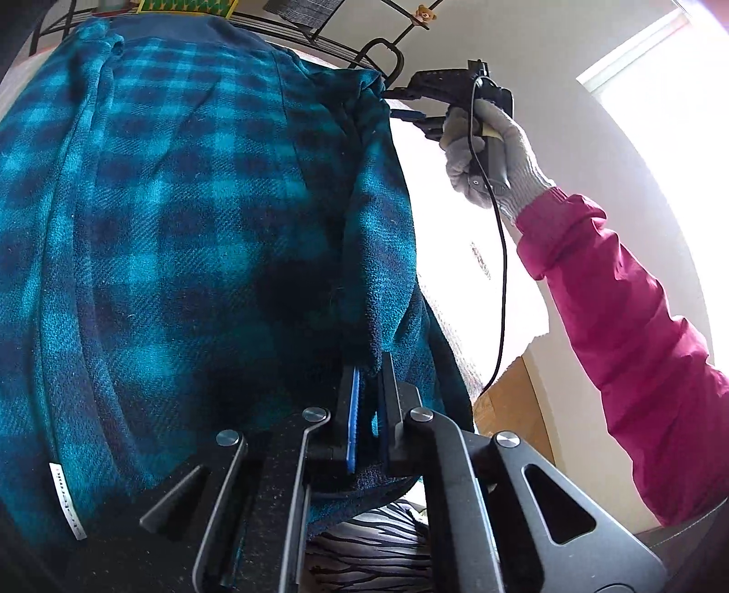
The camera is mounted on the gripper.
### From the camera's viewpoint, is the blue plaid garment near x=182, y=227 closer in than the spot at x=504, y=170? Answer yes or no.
yes

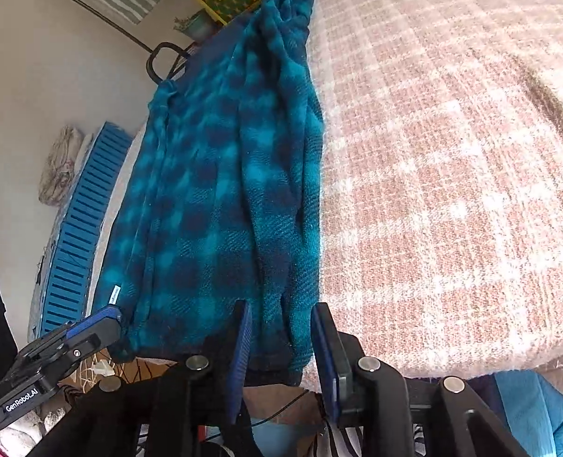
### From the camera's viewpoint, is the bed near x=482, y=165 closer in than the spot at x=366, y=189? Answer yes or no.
yes

